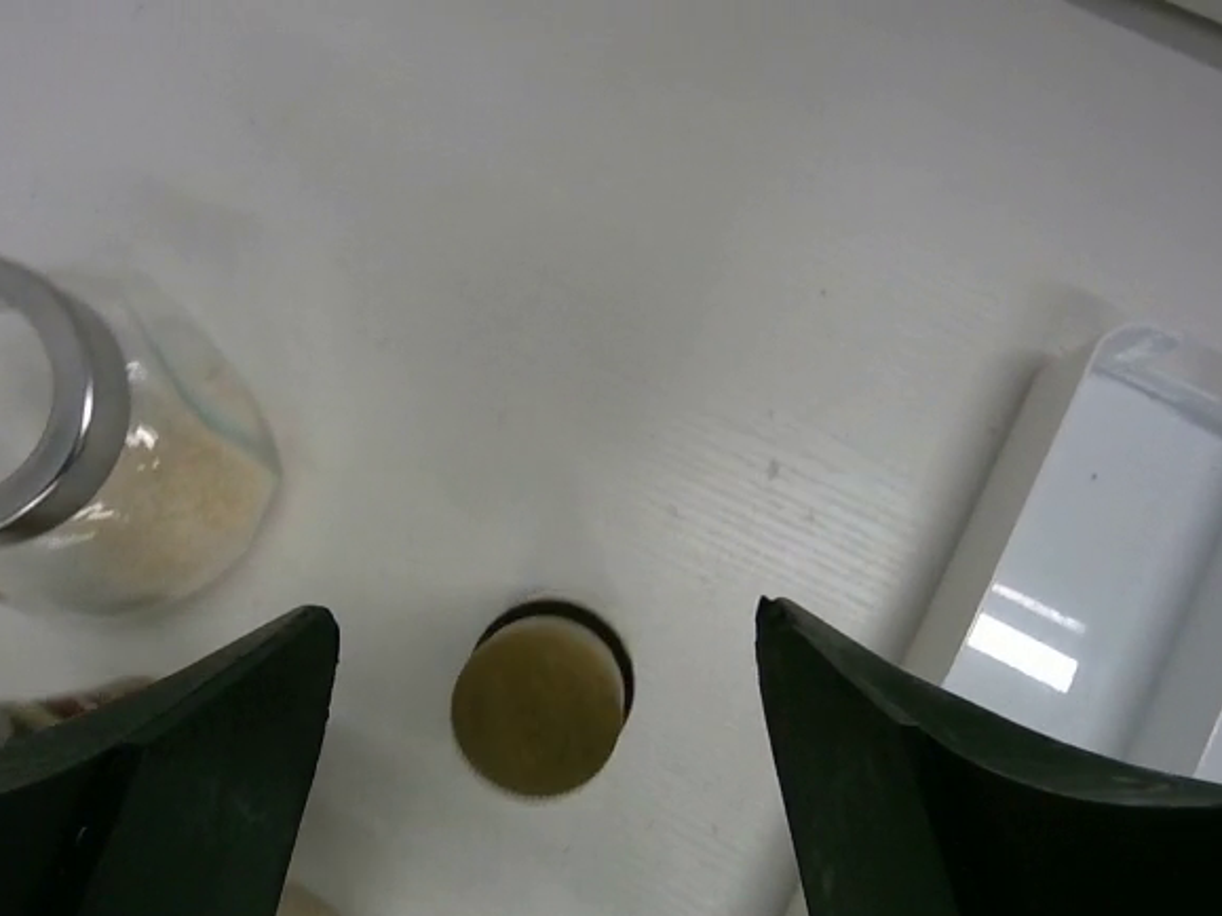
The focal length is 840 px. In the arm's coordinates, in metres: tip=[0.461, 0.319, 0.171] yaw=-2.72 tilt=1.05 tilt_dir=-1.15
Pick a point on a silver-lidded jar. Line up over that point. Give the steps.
Silver-lidded jar: pixel (98, 475)
Spot straight below the gripper: (544, 620)
Error right in the image ≈ -0.108 m
Error up in the image ≈ 0.036 m
Image right, in the arm's axes = (cos(yaw), sin(yaw)) = (cos(-2.72), sin(-2.72)) = (-0.912, -0.409)
Image up, in the arm's axes = (-sin(yaw), cos(yaw)) = (0.409, -0.912)
Move = error right * image right + error up * image up = -0.108 * (-0.912, -0.409) + 0.036 * (0.409, -0.912) = (0.113, 0.011) m
Goal = tip + move = (0.461, 0.319) + (0.113, 0.011) = (0.574, 0.330) m
Length of the move = sqrt(0.113^2 + 0.011^2) = 0.114 m
Lined up before moving (within 0.02 m)? 0.114 >= 0.02, so no
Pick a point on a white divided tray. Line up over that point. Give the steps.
White divided tray: pixel (1087, 621)
Spot straight below the gripper: (544, 620)
Error right in the image ≈ 0.180 m
Error up in the image ≈ 0.005 m
Image right, in the arm's axes = (cos(yaw), sin(yaw)) = (cos(-2.72), sin(-2.72)) = (-0.912, -0.409)
Image up, in the arm's axes = (-sin(yaw), cos(yaw)) = (0.409, -0.912)
Move = error right * image right + error up * image up = 0.180 * (-0.912, -0.409) + 0.005 * (0.409, -0.912) = (-0.162, -0.078) m
Goal = tip + move = (0.461, 0.319) + (-0.162, -0.078) = (0.299, 0.241) m
Length of the move = sqrt((-0.162)^2 + (-0.078)^2) = 0.180 m
Lined up before moving (within 0.02 m)? 0.180 >= 0.02, so no
